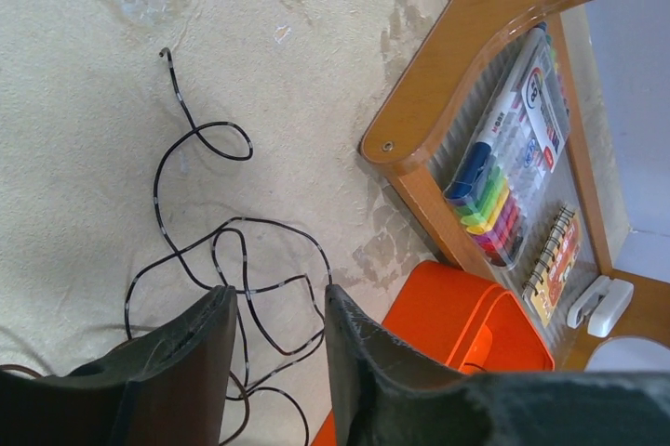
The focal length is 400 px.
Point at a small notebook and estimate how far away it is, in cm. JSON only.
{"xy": [544, 285], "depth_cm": 37.2}
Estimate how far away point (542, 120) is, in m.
0.277
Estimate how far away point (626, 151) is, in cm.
50.1
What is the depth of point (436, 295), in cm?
26.2
